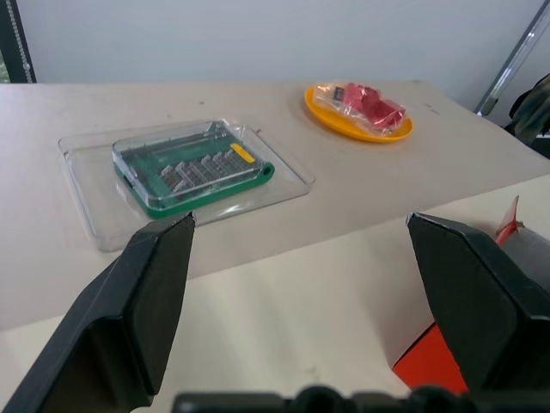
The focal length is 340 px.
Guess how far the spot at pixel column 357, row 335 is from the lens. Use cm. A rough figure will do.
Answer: I'd say 27 cm.
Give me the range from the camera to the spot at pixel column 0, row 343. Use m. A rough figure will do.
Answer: 0.22 m, roughly.
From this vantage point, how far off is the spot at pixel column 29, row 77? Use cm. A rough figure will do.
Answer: About 51 cm from the camera.
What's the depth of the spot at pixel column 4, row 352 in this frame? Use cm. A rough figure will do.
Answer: That's 21 cm.
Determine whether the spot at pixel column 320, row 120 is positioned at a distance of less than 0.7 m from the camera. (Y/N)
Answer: Y
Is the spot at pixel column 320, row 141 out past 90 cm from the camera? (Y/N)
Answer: N
